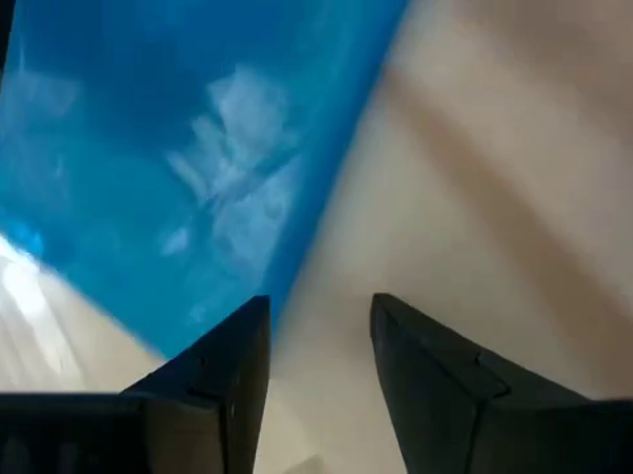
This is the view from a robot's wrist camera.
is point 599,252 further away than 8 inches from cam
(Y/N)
N
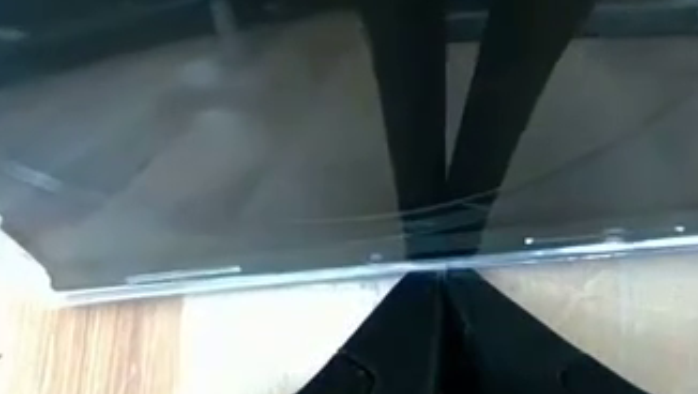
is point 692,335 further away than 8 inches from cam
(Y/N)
N
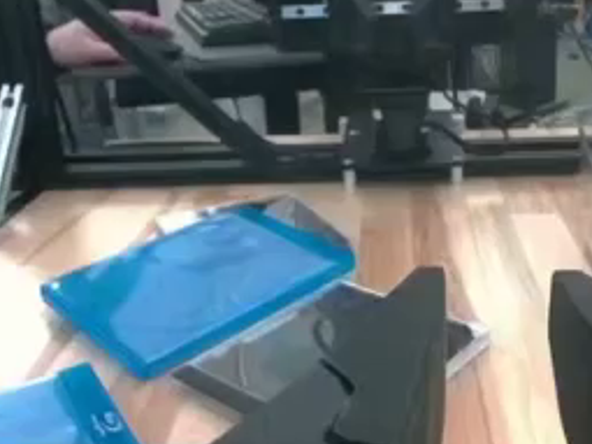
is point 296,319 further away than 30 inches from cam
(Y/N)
N
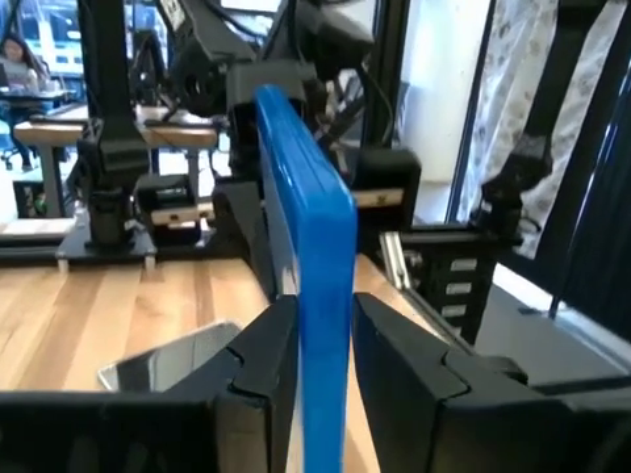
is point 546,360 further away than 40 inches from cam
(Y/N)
Y
